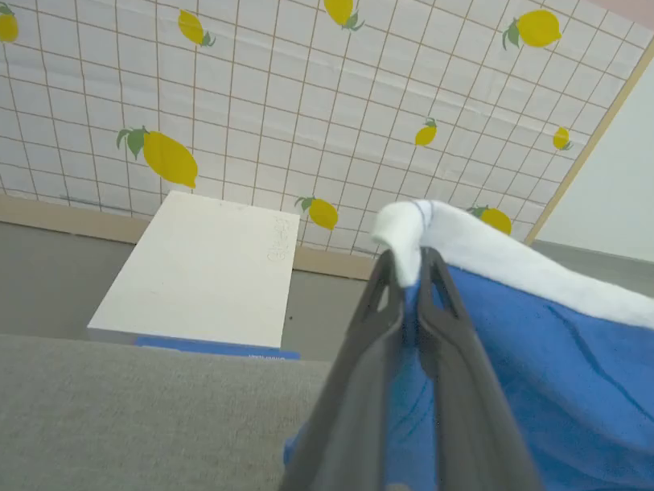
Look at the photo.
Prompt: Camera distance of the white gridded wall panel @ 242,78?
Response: Approx. 59.4 cm.

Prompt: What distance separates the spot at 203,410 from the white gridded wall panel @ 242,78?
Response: Approx. 49.1 cm.

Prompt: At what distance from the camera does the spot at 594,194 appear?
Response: Approx. 91.1 cm.

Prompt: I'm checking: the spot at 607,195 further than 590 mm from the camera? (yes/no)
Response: Yes.

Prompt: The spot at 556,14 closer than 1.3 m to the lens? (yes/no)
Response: Yes.

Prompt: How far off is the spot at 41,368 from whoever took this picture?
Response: Approx. 25.2 cm.

